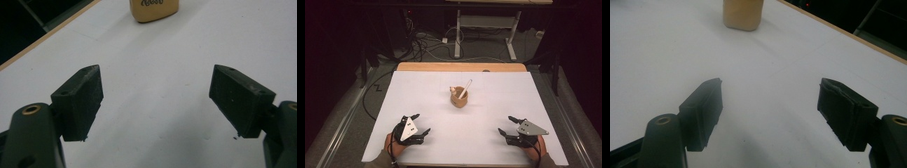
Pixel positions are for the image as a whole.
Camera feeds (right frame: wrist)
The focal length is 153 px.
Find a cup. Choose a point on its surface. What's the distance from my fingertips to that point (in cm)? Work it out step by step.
Where the fingertips would meet: pixel (770, 92), depth ≈ 11.2 cm
Cup: pixel (744, 14), depth ≈ 25.0 cm
Forward = object depth − fingertip depth = 25.0 − 11.2 = 13.8 cm
Right of the fingertips ≈ -3.2 cm
Down from the fingertips ≈ -12.1 cm
Total distance = √(forward² + right² + down²) = √(13.8² + (-3.2)² + (-12.1)²) = 18.6 cm
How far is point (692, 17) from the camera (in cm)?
27.2
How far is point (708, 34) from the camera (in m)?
0.24
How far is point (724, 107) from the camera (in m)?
0.15
